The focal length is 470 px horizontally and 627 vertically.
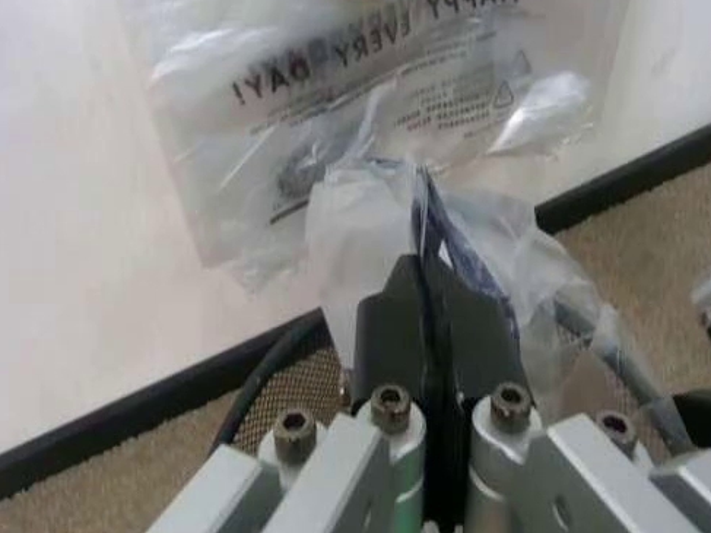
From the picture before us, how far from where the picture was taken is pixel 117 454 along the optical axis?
0.532 meters

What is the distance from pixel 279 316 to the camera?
0.519 m

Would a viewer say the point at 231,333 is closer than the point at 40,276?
No

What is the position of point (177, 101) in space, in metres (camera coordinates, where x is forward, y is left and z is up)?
(0.292, 0.106, 0.074)

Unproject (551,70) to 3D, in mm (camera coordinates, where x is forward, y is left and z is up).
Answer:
(377, -159, 119)

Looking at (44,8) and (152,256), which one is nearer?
(44,8)

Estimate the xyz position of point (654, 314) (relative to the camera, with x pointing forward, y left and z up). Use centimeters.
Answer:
(54.1, -35.6, -4.3)

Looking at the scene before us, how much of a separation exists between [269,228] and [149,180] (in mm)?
108

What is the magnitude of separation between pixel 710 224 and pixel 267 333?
0.575 meters

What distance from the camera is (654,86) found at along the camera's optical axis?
0.530 meters

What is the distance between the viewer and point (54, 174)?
1.164 feet

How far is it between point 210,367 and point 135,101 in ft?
0.800

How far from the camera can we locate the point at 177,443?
0.529 metres

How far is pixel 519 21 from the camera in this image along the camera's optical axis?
0.358 metres

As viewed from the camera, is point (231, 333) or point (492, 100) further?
point (231, 333)

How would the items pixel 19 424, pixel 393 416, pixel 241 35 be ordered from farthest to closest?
pixel 19 424
pixel 241 35
pixel 393 416

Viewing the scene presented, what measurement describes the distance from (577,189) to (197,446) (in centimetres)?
50.7

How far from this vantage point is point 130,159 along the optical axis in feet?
1.209

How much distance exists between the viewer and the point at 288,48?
0.990 feet

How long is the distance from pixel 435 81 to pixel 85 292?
32.5 centimetres

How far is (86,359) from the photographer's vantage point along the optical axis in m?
0.463

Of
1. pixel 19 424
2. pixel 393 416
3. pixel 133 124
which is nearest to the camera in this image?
pixel 393 416

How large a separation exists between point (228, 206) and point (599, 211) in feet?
1.651
